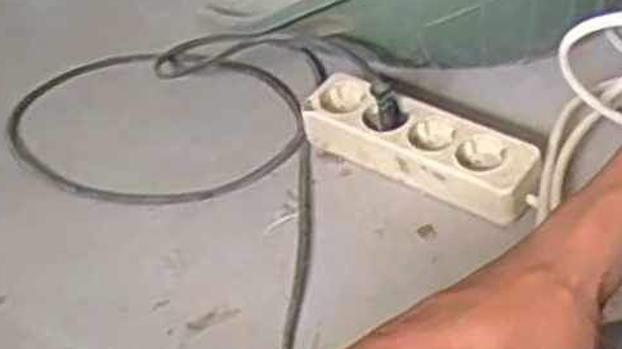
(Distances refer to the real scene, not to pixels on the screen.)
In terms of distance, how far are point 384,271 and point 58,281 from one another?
23.0cm

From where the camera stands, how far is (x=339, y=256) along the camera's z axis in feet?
2.31

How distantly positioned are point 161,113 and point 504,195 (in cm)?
31.4

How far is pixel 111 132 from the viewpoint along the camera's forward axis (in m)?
0.84

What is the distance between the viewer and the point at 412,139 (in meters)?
0.75

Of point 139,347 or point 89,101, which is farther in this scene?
point 89,101

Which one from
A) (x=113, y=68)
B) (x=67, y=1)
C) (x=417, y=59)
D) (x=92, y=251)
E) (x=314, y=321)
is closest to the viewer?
(x=314, y=321)

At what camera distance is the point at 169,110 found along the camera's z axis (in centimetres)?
85.0

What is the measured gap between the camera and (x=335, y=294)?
0.68 meters

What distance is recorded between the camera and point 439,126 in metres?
0.75

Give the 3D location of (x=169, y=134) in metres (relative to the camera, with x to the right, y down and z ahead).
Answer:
(-0.116, -0.034, 0.827)

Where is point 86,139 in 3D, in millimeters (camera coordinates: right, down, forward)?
(-183, -30, 835)

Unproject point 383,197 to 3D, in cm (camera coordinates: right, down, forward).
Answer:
(5.8, 1.8, 75.7)

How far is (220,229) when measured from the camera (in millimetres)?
747

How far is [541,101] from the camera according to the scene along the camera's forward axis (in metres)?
0.81

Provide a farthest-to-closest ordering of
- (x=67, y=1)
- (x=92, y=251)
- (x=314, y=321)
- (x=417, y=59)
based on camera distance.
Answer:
1. (x=67, y=1)
2. (x=417, y=59)
3. (x=92, y=251)
4. (x=314, y=321)

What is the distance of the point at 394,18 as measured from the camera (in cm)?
76.0

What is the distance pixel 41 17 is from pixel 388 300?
502 mm

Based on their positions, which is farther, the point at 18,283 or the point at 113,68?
the point at 113,68

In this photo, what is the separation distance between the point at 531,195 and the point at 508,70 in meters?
0.19

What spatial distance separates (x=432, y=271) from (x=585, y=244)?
0.33 metres

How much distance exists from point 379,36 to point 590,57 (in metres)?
0.20
